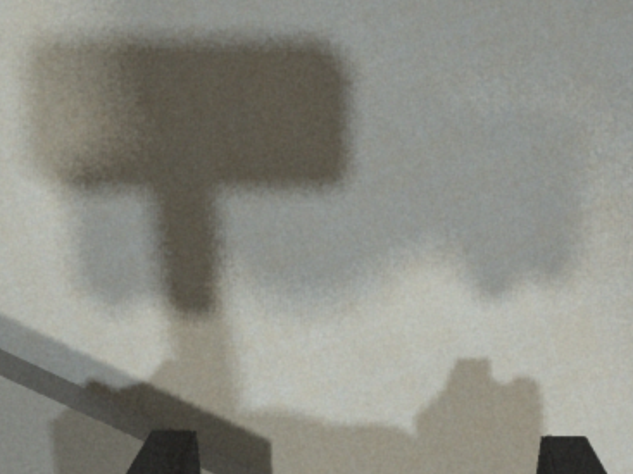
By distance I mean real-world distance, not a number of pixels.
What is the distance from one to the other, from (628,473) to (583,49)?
114 millimetres

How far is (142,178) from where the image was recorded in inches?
8.15

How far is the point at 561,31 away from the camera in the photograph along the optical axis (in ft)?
0.67

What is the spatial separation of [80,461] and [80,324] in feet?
0.11

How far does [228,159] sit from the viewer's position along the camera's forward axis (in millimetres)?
207

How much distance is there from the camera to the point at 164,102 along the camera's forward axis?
0.20 m

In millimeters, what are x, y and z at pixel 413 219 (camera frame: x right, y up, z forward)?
(25, 4, 209)

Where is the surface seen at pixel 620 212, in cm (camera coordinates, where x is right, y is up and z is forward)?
(7.9, 0.6, 21.0)

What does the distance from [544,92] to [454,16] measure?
0.03m

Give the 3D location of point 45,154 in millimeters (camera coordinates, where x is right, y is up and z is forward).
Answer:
(-66, 20, 206)

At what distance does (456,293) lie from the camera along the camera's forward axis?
0.694 feet

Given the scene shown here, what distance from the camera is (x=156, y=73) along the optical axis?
0.20 meters

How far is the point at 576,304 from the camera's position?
212 millimetres

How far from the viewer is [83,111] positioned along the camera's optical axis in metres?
0.20

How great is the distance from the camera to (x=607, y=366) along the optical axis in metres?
0.21
